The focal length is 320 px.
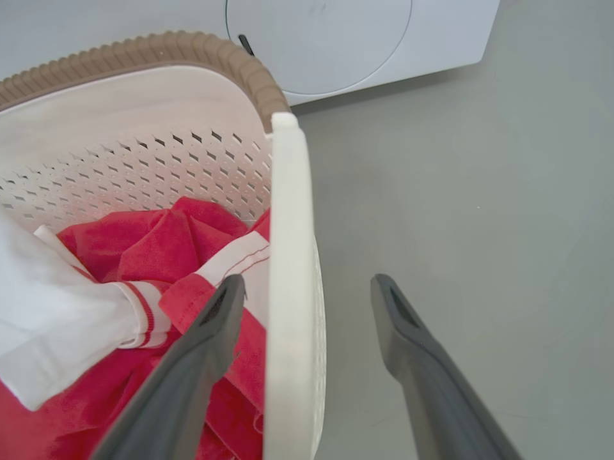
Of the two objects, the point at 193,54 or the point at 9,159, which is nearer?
the point at 193,54

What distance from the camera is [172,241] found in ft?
0.63

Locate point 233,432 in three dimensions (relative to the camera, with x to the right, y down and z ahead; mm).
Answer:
(-41, 114, 167)

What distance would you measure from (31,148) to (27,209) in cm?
6.0

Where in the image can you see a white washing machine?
(340,45)

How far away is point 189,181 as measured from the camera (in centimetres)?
22.1

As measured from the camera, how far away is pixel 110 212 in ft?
0.81

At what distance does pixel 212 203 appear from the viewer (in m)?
0.23

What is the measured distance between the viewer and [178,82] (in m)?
0.16

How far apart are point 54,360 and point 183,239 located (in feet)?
0.30

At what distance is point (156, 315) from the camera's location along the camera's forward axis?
0.17 m

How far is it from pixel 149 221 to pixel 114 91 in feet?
0.29

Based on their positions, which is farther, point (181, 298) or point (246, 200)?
point (246, 200)

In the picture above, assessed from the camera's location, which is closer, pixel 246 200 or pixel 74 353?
pixel 74 353

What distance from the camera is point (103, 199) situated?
23.7 centimetres

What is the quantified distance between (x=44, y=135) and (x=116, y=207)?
0.07 meters

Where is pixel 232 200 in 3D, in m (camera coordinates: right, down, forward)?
(-0.053, -0.020, 0.227)

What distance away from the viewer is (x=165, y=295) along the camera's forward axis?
0.502 ft
